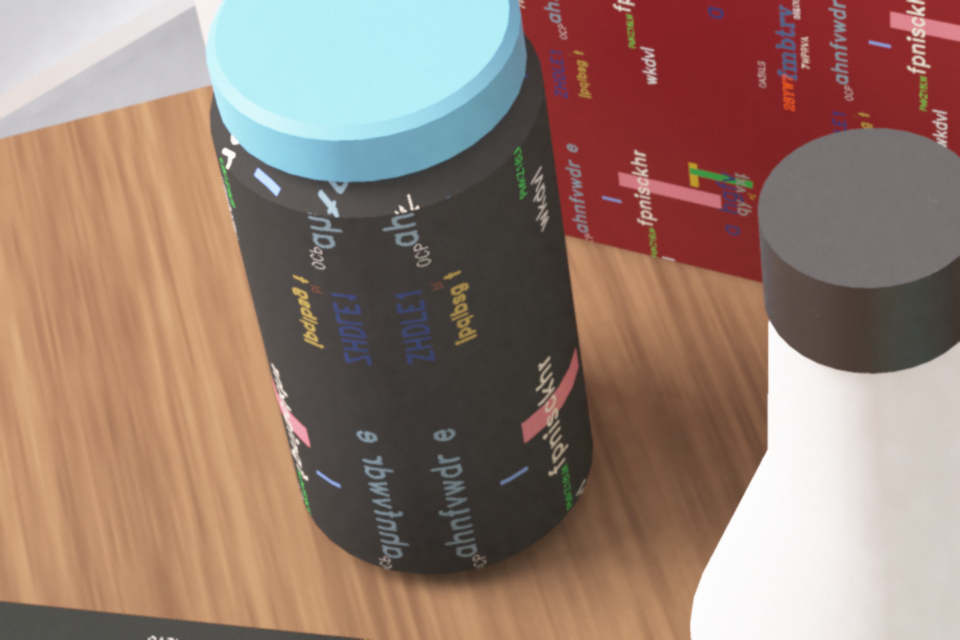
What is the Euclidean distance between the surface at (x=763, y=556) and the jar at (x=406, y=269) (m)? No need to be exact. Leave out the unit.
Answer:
0.16
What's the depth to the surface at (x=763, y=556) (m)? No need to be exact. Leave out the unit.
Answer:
0.45
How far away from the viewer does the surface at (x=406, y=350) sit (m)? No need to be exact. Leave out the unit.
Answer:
0.61
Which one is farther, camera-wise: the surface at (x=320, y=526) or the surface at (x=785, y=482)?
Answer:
surface at (x=320, y=526)
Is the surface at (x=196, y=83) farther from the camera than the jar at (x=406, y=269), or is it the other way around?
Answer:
surface at (x=196, y=83)
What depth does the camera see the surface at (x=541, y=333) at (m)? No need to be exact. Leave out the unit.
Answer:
0.62
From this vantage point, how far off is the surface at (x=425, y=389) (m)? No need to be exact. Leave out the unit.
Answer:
0.61
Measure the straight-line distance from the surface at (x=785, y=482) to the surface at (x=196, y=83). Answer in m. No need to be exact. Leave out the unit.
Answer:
1.62
